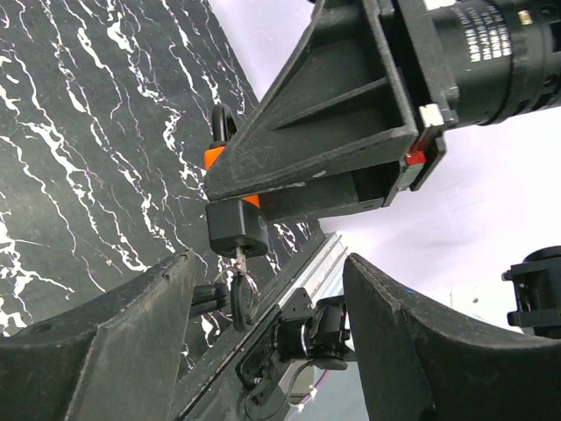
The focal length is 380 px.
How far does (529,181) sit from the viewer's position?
0.589 metres

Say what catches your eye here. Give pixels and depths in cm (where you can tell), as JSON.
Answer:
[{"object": "black motor", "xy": [539, 39], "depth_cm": 15.7}, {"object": "key", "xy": [238, 263]}]

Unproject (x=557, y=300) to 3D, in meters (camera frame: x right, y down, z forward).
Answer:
(0.239, 0.077, 0.327)

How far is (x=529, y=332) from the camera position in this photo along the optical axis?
332 millimetres

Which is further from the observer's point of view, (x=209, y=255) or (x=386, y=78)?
(x=209, y=255)

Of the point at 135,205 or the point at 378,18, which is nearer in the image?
the point at 378,18

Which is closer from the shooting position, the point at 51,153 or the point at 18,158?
the point at 18,158

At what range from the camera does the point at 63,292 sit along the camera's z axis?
368mm

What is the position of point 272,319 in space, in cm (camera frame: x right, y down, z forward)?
(-1.3, 16.7, 57.8)

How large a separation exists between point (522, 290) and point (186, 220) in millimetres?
392

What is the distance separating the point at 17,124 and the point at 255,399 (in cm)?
43.8

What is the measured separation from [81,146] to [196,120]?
0.193 metres

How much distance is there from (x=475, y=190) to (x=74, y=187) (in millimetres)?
592

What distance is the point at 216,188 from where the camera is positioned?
5.87 inches

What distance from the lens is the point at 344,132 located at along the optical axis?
149mm

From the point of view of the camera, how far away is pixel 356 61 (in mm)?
155

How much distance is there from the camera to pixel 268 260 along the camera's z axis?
0.619m

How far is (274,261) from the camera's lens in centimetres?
62.9
